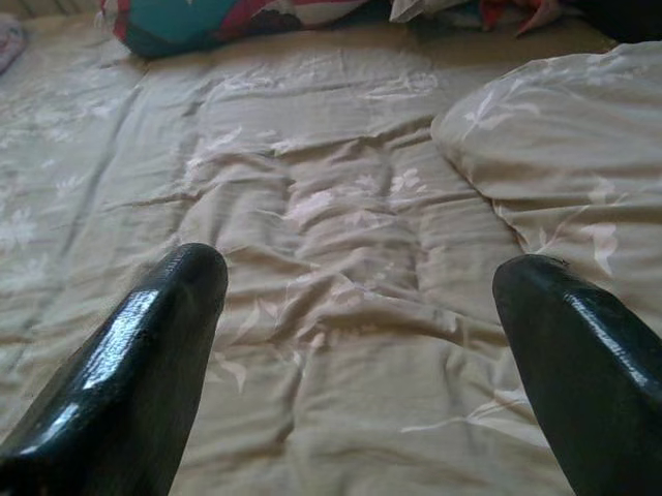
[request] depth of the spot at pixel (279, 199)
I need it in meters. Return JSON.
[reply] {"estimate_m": 0.568}
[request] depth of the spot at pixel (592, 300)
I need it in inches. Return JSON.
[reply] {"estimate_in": 2.8}
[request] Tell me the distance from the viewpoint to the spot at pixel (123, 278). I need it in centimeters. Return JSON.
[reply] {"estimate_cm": 48.9}
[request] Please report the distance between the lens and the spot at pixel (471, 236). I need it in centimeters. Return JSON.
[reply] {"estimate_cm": 48.3}
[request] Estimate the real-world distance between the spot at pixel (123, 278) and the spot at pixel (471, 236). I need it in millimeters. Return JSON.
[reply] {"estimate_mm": 410}
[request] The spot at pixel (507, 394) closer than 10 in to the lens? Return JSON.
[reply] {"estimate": false}
